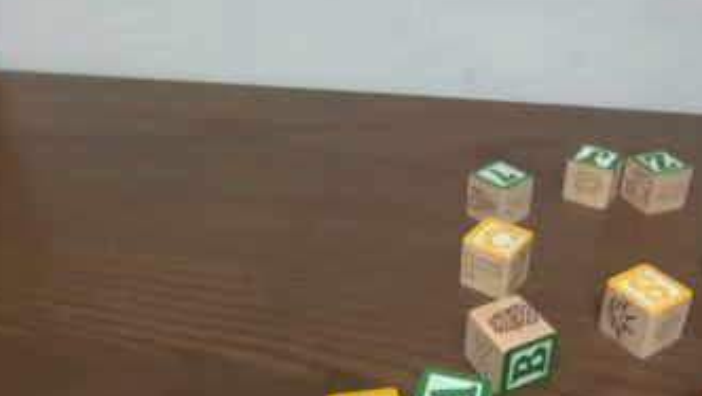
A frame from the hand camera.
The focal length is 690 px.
Taking depth into account, pixel (584, 7) and pixel (538, 384) are 354mm apart.
The estimated depth of pixel (612, 100) from the camera is 592mm.
The 3D distance between pixel (436, 346) and pixel (612, 100) comes to 344mm.
In this image, the depth of pixel (436, 346) is roughly 347mm.
Between pixel (485, 272) and pixel (538, 384), the more distant from the lens is pixel (485, 272).
